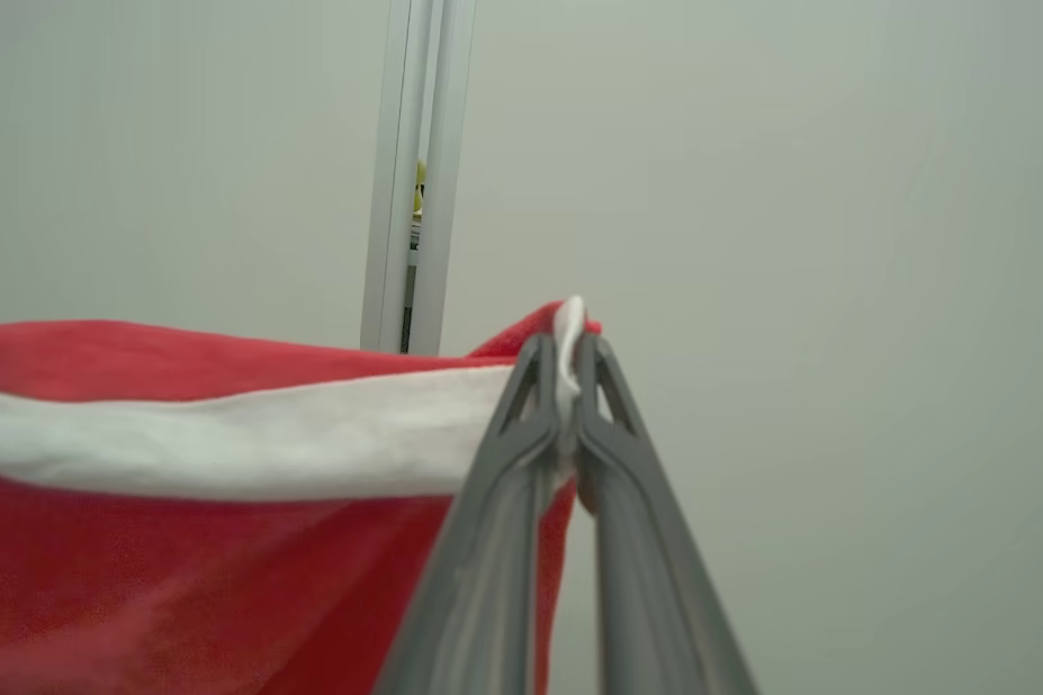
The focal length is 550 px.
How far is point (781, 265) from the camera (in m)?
0.524
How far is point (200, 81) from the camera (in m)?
0.530
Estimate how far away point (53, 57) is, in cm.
52.8
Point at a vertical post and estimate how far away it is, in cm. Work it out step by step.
Pixel: (425, 137)
Endpoints: (379, 131), (461, 140)
Size in pixels = sqrt((461 - 379)^2 + (140 - 131)^2) = 82 px
Actual size: about 8.1 cm
Depth = focal length * actual size / size in pixels = 550 * 8.1 / 82 = 54.3 cm
